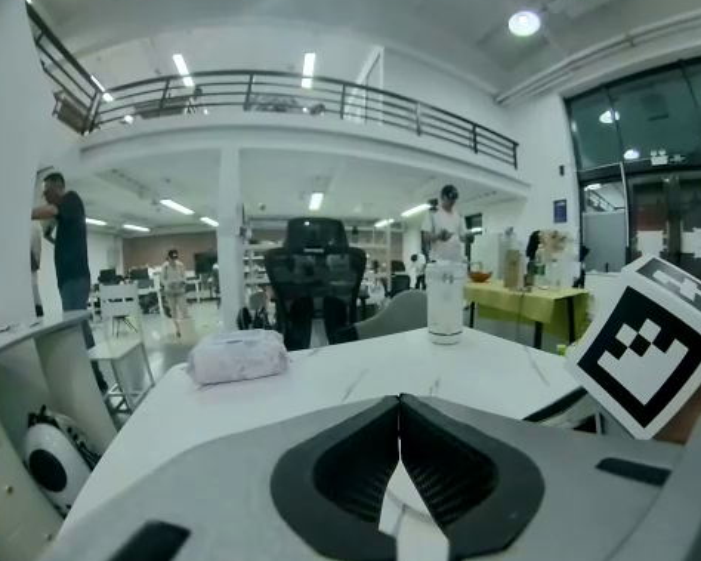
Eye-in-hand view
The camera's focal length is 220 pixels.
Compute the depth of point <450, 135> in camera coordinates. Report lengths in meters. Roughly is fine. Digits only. 3.5
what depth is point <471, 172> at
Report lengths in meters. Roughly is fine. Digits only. 3.4
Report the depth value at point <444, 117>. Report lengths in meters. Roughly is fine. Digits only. 3.4
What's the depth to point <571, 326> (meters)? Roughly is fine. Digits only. 1.2
